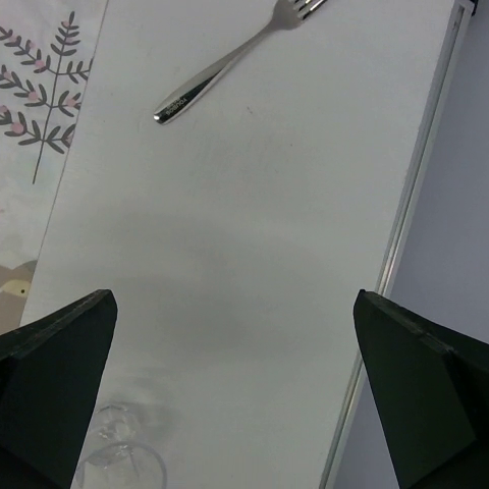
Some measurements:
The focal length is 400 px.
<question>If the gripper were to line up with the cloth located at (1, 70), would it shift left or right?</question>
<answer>left</answer>
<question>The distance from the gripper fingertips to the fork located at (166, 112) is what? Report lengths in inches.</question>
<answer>~7.7 inches</answer>
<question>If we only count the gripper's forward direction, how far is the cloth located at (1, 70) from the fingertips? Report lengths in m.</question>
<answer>~0.168 meters</answer>
